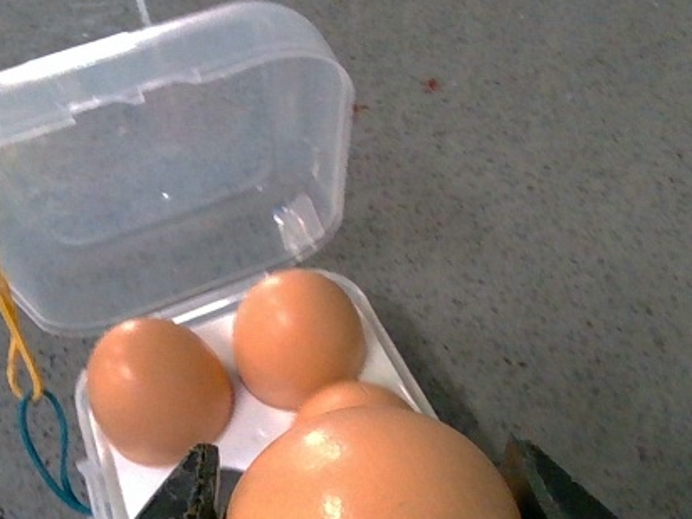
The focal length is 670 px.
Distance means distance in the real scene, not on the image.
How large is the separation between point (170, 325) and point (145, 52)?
0.084 metres

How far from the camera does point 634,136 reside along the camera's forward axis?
329 mm

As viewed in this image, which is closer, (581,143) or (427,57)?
(581,143)

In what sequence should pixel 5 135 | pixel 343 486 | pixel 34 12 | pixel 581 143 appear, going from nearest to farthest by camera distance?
pixel 343 486, pixel 5 135, pixel 581 143, pixel 34 12

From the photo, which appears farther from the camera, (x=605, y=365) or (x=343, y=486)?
(x=605, y=365)

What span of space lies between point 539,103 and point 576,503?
0.972ft

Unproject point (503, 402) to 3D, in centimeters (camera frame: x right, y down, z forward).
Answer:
(5.5, 5.1, 23.7)

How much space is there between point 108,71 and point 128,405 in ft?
0.299

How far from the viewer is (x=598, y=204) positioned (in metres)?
0.300

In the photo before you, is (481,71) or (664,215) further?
(481,71)

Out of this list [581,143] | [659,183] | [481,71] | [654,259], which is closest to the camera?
[654,259]

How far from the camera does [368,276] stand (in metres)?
0.278

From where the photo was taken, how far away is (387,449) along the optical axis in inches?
3.18

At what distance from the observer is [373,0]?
0.429 m

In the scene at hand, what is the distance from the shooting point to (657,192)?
30.4cm

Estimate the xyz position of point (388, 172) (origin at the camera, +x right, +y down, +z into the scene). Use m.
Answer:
(0.019, -0.040, 0.321)

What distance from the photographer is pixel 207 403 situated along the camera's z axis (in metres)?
0.192

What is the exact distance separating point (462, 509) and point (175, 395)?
0.407ft

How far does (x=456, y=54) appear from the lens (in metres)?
0.383

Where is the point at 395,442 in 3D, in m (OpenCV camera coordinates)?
(0.006, 0.023, 0.082)

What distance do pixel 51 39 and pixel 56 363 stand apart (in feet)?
0.850

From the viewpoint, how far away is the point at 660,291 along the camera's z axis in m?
0.268

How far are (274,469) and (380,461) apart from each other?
0.014 meters
